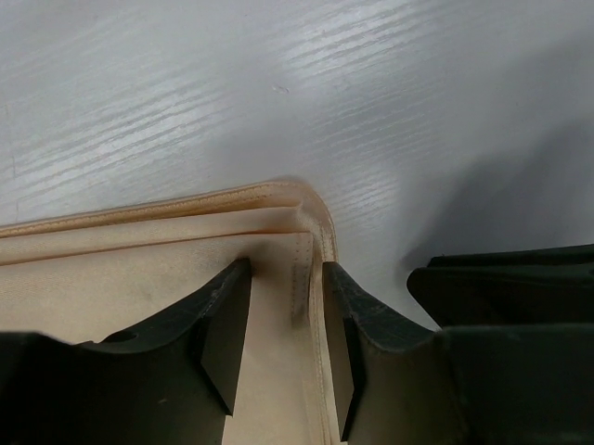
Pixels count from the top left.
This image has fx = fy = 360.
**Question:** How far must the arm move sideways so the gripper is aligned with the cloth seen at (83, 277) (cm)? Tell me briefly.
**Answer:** 9 cm to the left.

